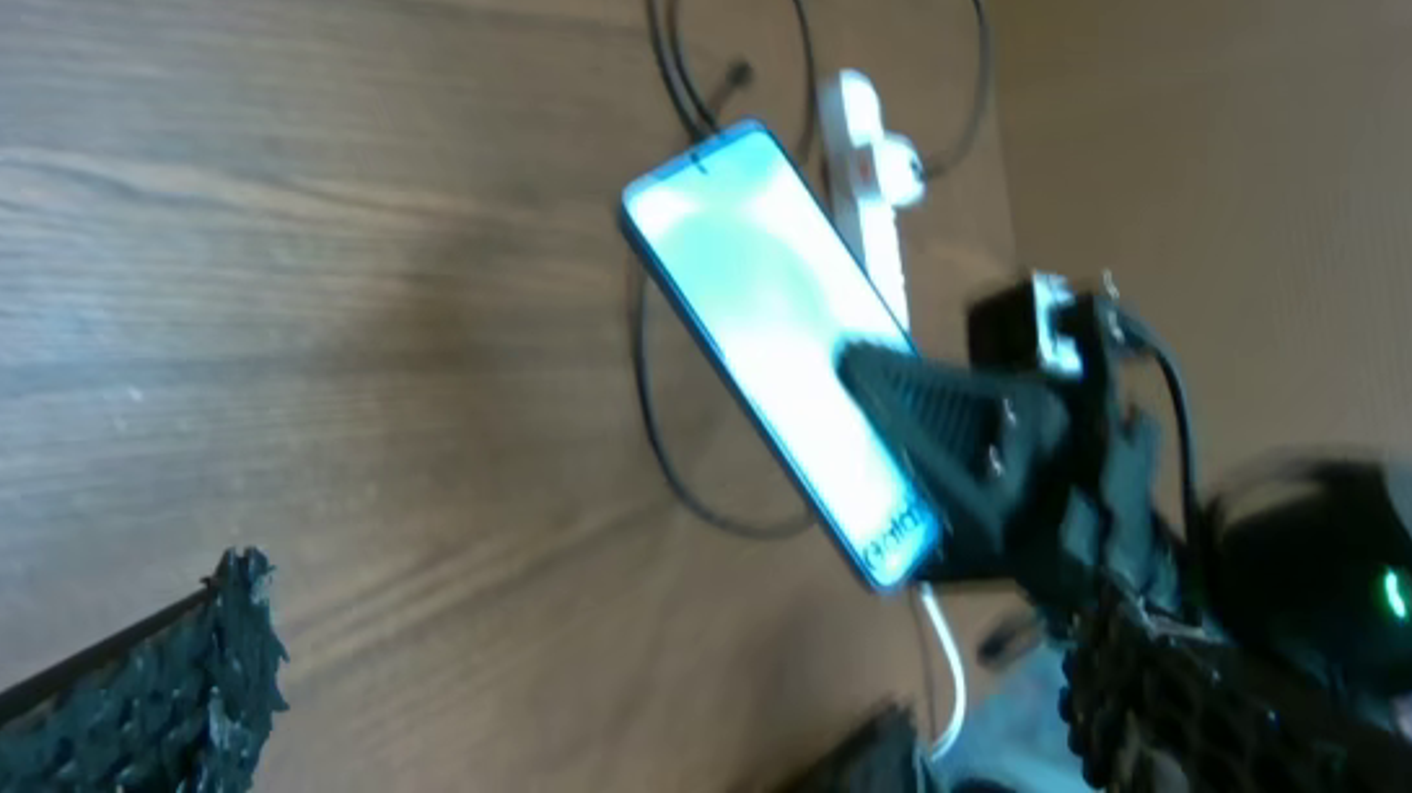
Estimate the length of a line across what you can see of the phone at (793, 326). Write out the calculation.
Real size ≈ 16.0 cm
Edges: (680, 157), (936, 541)
Size in the image = sqrt((936 - 680)^2 + (541 - 157)^2) = 462 px
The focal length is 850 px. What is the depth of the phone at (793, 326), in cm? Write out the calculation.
Depth = focal length * real size / size in the image = 850 * 16.0 / 462 = 29.4 cm
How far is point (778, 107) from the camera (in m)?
0.627
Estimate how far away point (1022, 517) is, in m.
0.287
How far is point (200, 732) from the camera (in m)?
0.083
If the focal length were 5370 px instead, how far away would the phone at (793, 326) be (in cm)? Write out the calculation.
Depth = focal length * real size / size in the image = 5370 * 16.0 / 462 = 186.0 cm
